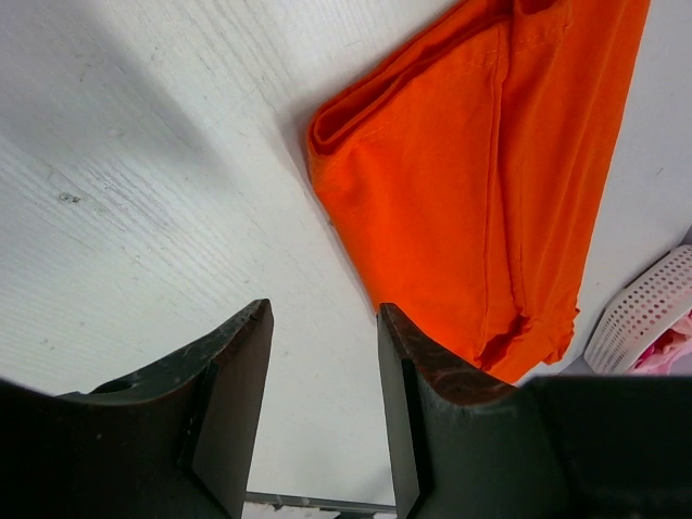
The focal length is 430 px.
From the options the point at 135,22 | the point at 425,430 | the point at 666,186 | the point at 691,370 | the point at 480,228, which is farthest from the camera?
the point at 691,370

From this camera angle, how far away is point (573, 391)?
3.4 centimetres

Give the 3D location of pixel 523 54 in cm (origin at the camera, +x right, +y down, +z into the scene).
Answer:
(7.9, -9.2, 19.2)

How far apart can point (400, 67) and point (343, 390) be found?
0.273 m

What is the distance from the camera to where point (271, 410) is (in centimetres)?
32.2

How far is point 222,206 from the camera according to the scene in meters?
0.182

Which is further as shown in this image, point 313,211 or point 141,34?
point 313,211

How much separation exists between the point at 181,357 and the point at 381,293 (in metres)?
0.193

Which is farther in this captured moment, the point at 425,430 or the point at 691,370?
the point at 691,370

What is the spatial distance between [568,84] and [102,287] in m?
0.267

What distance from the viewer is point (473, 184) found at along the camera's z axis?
26.1cm

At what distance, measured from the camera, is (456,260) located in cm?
31.5

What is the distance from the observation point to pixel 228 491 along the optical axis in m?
0.097

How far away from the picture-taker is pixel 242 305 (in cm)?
22.9

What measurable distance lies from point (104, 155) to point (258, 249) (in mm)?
82

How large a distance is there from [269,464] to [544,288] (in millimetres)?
327

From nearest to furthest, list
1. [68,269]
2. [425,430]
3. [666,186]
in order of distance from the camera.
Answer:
1. [425,430]
2. [68,269]
3. [666,186]

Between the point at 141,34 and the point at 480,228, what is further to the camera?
the point at 480,228

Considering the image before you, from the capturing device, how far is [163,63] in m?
0.135

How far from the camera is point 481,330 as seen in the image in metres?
0.424

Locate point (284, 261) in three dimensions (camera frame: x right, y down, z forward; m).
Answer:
(-0.033, 0.001, 0.225)

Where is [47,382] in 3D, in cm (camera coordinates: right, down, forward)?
(-13.6, 5.6, 18.9)

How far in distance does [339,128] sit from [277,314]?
119 millimetres
